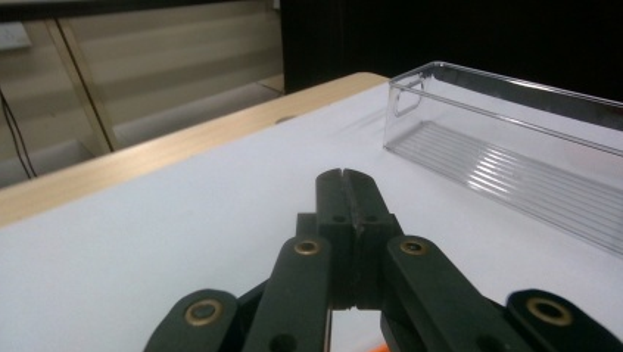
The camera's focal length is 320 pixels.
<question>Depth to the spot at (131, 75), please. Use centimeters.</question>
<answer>Around 125.9 centimeters.</answer>
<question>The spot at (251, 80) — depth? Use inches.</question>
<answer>Depth: 66.2 inches.</answer>
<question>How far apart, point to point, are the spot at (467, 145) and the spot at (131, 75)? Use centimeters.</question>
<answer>Straight line: 134.5 centimeters.</answer>
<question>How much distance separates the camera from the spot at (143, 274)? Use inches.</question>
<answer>It's 8.3 inches away.</answer>
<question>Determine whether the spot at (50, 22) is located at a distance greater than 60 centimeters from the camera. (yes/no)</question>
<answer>yes</answer>
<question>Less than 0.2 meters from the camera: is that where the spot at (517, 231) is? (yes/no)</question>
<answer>no</answer>
